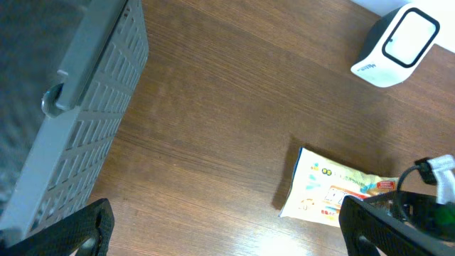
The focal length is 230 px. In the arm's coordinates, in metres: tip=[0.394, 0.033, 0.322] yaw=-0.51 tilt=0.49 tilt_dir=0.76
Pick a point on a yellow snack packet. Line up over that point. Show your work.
Yellow snack packet: pixel (325, 181)
Going straight down, the gripper lands at: (199, 148)
Offset right in the picture ≈ 0.242 m
Offset up in the picture ≈ -0.062 m
Picture right, in the arm's axes = (cos(yaw), sin(yaw)) = (cos(-0.51), sin(-0.51)) = (0.873, -0.488)
Picture up, in the arm's axes = (-sin(yaw), cos(yaw)) = (0.488, 0.873)
Move = offset right × picture right + offset up × picture up = 0.242 × (0.873, -0.488) + (-0.062) × (0.488, 0.873) = (0.181, -0.172) m
New position = tip + move = (0.394, 0.033) + (0.181, -0.172) = (0.575, -0.139) m
Length of the move = √(0.181² + (-0.172)²) = 0.250 m
Lined up before moving (within 0.02 m)? 0.250 ≥ 0.02, so no
